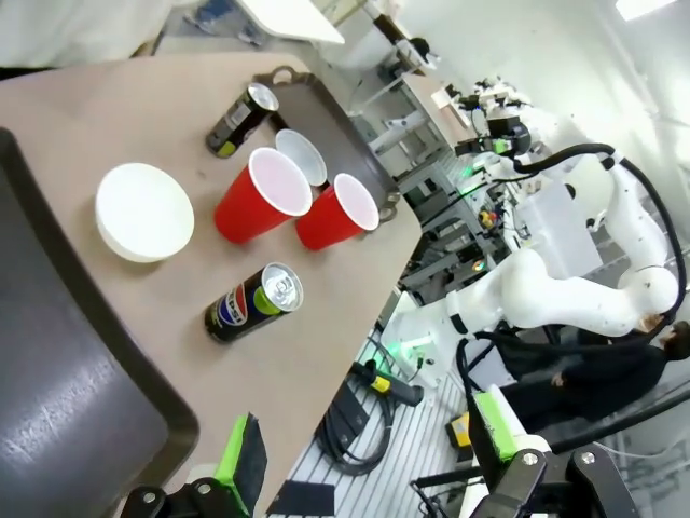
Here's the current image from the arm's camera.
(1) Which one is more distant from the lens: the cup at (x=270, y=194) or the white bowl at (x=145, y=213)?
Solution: The cup.
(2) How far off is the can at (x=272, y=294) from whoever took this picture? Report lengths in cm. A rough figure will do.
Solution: About 36 centimeters.
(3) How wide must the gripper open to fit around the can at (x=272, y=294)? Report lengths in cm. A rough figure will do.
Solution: About 5 centimeters.
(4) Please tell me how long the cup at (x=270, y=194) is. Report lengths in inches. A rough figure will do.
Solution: About 5 inches.
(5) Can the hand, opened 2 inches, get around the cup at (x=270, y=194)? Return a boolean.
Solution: False
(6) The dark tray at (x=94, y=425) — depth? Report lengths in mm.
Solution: About 273 millimeters.
